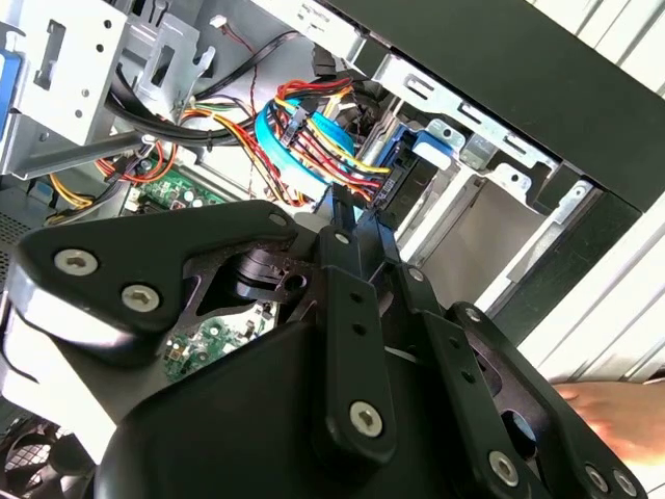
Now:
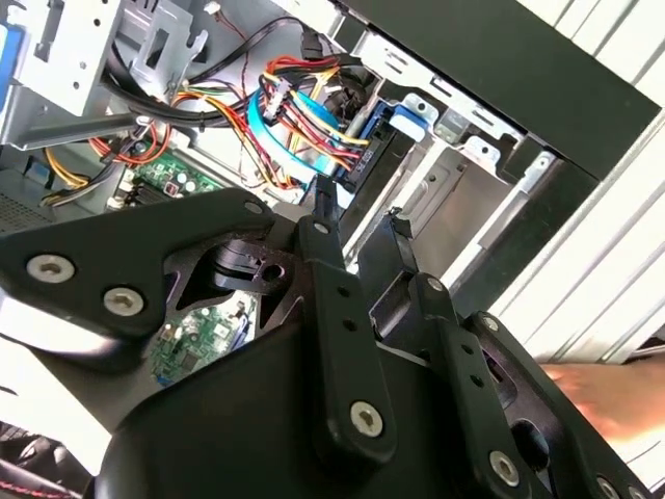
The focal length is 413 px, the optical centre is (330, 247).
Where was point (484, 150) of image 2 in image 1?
[514, 177]
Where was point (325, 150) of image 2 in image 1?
[342, 177]
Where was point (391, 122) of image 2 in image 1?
[414, 149]
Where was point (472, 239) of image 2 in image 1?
[501, 272]
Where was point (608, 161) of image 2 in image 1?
[651, 191]
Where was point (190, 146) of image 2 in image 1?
[197, 162]
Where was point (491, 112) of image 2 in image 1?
[524, 140]
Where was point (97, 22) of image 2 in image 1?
[100, 48]
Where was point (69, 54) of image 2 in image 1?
[70, 81]
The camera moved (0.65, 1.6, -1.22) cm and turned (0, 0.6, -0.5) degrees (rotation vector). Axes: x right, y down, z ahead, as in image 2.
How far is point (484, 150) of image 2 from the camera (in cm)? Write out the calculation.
In image 1: (514, 177)
Lens distortion: small
Corrected for the turn = (514, 177) rotated by (0, -0.6, 0.5) degrees = (509, 179)
Shift in y = 179 - 150 = 29 px
Pixels from centre = 179 - 247 = -68 px
Depth = (focal length × move down - pixels from centre × move ahead) / shift = (413 × 1.6 - (-68) × (-1.22)) / 29 = (660.8 - 82.96) / 29 = 577.84 / 29 = 19.9 cm
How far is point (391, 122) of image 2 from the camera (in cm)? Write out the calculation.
In image 1: (414, 149)
Lens distortion: small
Corrected for the turn = (414, 149) rotated by (0, -0.6, 0.5) degrees = (410, 150)
Shift in y = 150 - 122 = 28 px
Pixels from centre = 150 - 247 = -97 px
Depth = (focal length × move down - pixels from centre × move ahead) / shift = (413 × 1.6 - (-97) × (-1.22)) / 28 = (660.8 - 118.34) / 28 = 542.46 / 28 = 19.4 cm
